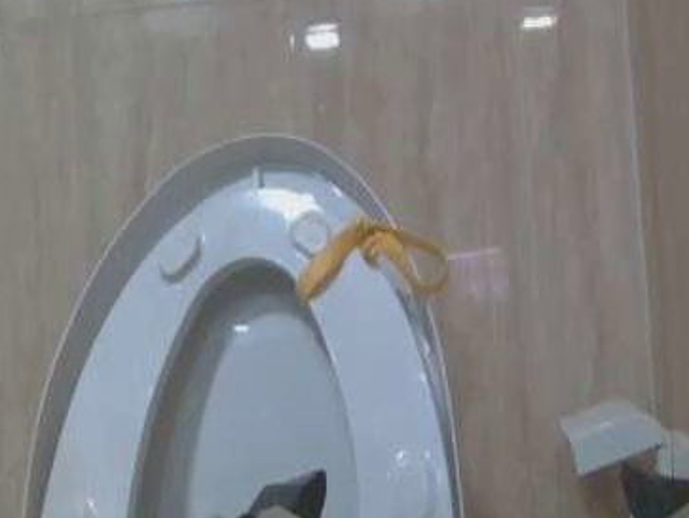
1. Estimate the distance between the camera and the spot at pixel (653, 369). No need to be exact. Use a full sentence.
In camera coordinates, the spot at pixel (653, 369) has a depth of 828 millimeters.
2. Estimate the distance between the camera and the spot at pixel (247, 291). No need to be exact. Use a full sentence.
In camera coordinates, the spot at pixel (247, 291) has a depth of 652 millimeters.
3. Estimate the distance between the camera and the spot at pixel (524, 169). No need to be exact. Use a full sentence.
In camera coordinates, the spot at pixel (524, 169) has a depth of 881 millimeters.
